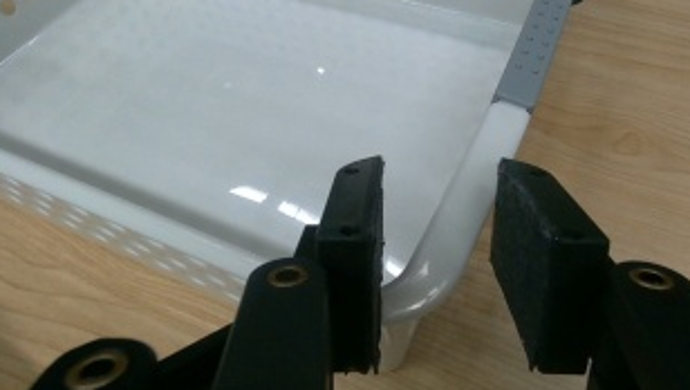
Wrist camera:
Which of point (157, 70) and point (650, 169) is at the front, depth-wise? Answer in a sentence.
It looks like point (650, 169) is nearer.
More than 0.3 metres between the camera and point (375, 81)?
nope
Find how much deeper point (485, 341) is than point (361, 335) in this image. Tell me briefly.
0.091 metres behind.
Camera-to-point (162, 30) range? Answer in a sentence.
It's 0.285 metres away.
Work out how far point (485, 341) is from point (361, 335). Tell me briefly.
~0.106 metres
